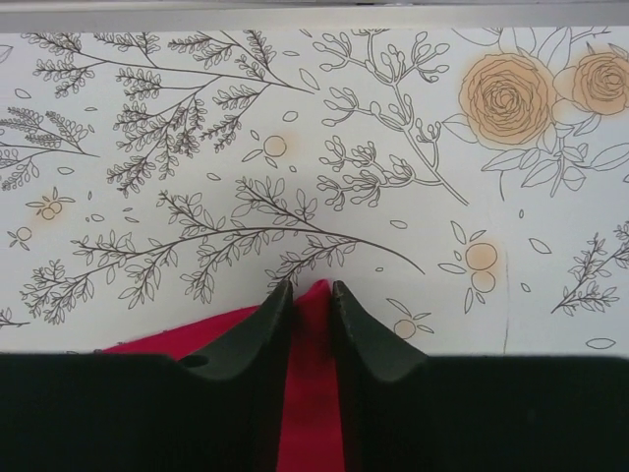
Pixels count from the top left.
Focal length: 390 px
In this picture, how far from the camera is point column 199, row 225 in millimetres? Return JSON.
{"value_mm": 155}
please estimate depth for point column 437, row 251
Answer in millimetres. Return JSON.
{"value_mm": 154}
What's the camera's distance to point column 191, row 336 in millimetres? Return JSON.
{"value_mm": 152}
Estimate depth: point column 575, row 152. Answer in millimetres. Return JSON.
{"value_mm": 156}
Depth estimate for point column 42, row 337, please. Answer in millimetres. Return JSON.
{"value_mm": 153}
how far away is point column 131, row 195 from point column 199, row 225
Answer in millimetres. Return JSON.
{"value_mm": 30}
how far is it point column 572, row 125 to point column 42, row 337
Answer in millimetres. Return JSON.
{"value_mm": 231}
